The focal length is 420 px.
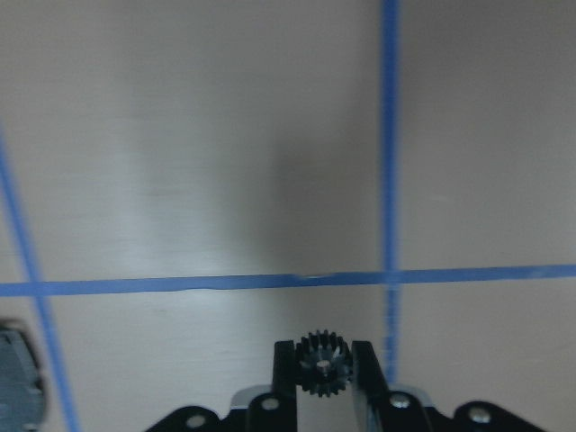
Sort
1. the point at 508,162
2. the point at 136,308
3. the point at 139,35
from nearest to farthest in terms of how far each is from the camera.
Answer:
1. the point at 139,35
2. the point at 508,162
3. the point at 136,308

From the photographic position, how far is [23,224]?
0.268 metres

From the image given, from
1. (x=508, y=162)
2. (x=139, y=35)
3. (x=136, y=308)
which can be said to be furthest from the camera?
(x=136, y=308)

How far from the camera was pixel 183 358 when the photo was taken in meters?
0.301

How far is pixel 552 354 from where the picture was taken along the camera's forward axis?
31.2 cm

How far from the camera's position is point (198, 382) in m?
0.308

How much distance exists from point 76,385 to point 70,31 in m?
0.241

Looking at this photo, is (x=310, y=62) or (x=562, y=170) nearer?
(x=310, y=62)

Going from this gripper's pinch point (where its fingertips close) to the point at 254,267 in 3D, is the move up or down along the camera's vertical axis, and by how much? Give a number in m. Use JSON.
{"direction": "up", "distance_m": 0.024}

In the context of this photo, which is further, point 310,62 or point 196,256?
point 196,256

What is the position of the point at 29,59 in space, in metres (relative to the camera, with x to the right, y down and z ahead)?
(-0.150, -0.091, 0.239)

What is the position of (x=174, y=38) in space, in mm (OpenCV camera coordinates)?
(-66, -103, 239)

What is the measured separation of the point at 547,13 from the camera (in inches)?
9.52

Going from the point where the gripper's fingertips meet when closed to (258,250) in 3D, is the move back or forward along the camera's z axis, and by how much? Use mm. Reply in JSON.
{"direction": "forward", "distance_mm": 119}

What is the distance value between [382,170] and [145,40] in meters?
0.160

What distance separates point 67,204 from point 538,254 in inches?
12.40

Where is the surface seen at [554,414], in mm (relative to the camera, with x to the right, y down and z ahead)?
(210, 157, 330)

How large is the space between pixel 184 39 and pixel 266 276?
15.6 cm

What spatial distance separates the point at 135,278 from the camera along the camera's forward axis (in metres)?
0.282

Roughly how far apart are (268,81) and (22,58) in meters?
0.141

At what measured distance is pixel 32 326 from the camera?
289 millimetres

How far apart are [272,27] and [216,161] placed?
0.085 m

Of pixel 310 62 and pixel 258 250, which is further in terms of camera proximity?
pixel 258 250

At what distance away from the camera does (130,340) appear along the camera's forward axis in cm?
29.6

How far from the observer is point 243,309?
29.2 cm

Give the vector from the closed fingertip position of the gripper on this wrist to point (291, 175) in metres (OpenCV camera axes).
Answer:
(-0.012, -0.085, 0.104)

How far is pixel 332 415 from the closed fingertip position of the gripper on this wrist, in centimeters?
18.9
